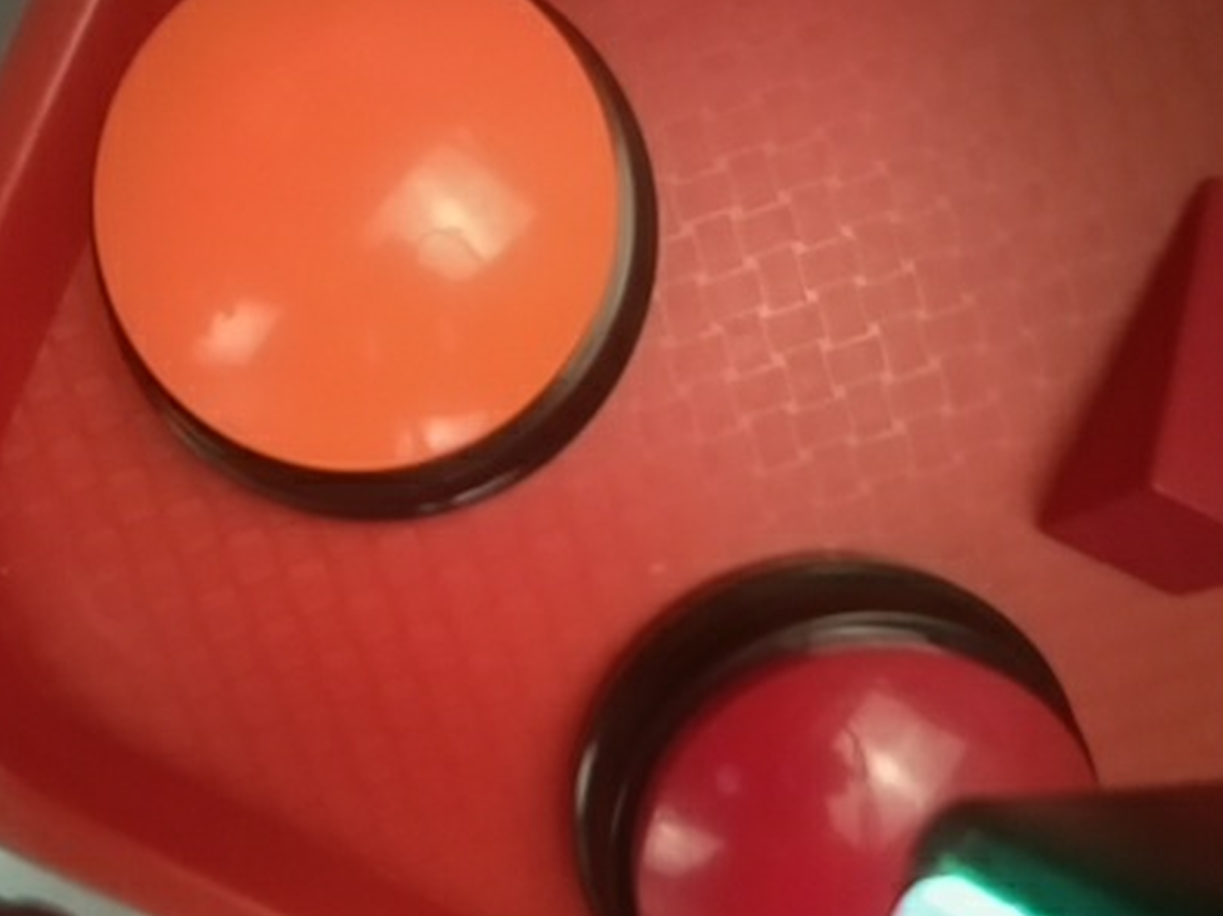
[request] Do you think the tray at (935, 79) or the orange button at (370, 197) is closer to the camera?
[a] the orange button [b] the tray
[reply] [a] the orange button
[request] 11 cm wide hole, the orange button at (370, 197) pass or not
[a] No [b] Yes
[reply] [b] Yes
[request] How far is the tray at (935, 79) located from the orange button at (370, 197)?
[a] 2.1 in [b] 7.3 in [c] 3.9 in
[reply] [c] 3.9 in
